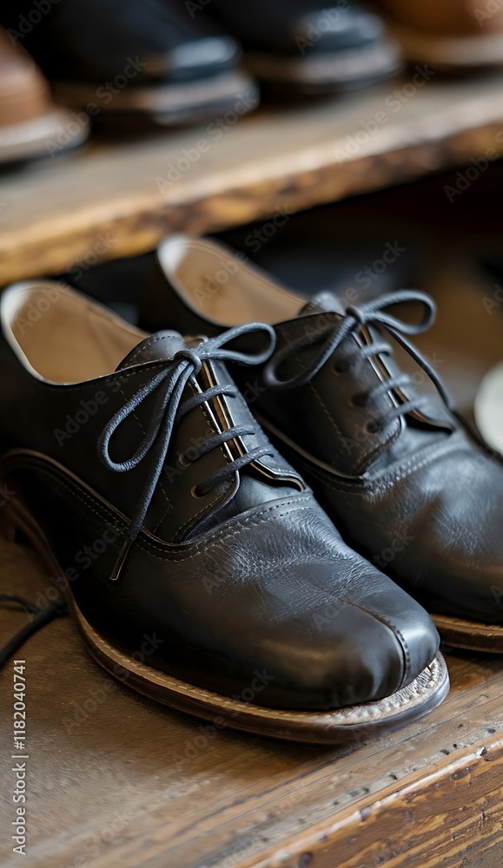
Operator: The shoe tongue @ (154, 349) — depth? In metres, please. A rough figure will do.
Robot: 0.68
